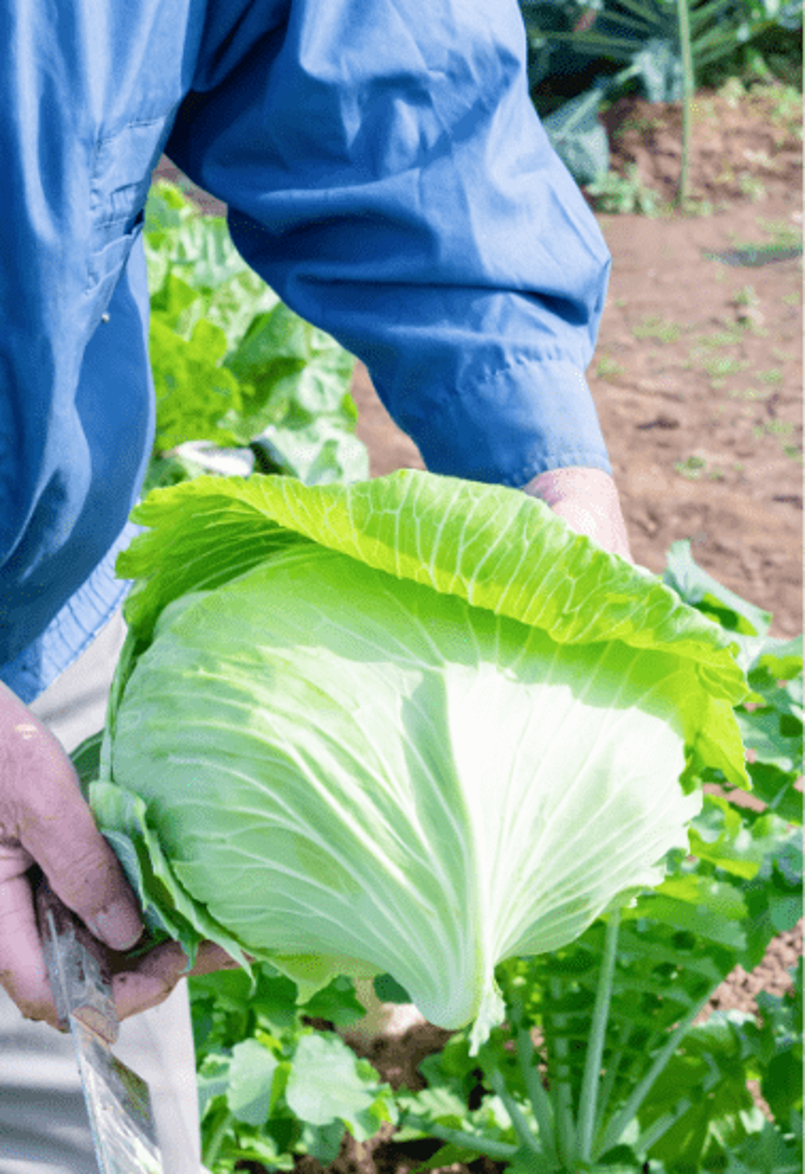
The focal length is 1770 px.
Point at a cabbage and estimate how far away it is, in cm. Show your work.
Pixel: (397, 727)
Edge pixels: (109, 708), (742, 759)
Size in the image = sqrt((742 - 109)**2 + (759 - 708)**2) = 635 px
Physical size ~ 22.5 cm
Distance = focal length * physical size / size in the image = 1770 * 22.5 / 635 = 62.7 cm
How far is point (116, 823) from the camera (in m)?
0.645
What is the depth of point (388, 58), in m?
0.722
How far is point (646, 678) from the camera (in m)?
0.646
